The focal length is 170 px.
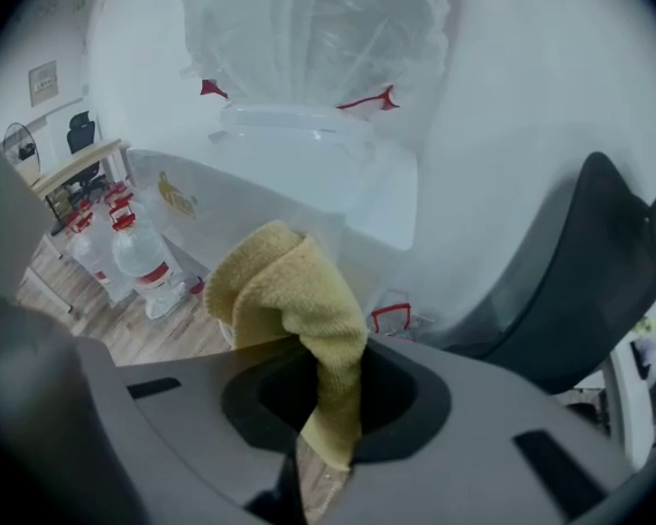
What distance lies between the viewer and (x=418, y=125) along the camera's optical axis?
0.211 metres

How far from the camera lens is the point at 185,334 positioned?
711 mm

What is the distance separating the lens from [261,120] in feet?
0.362

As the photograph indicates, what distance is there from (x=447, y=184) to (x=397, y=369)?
326 mm

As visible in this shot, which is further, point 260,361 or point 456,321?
point 456,321

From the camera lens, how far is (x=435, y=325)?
531mm

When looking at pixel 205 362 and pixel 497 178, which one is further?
pixel 497 178

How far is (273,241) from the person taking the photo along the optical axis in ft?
0.275

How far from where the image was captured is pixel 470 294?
0.399m

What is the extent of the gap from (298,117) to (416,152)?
0.760 feet

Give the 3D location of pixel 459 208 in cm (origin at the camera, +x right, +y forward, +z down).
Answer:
(25.2, 27.6, -10.2)

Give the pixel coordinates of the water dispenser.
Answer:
[357,194]

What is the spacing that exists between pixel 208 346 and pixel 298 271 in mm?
914

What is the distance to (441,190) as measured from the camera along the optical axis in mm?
270

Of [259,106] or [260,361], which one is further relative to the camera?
[259,106]

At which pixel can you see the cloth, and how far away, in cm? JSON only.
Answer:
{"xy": [296, 304], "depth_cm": 7.9}

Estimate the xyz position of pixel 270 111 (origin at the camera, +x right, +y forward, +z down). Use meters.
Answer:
(-0.046, 0.105, -0.115)

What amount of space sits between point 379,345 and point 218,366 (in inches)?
2.93

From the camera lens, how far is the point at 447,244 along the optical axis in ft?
1.104
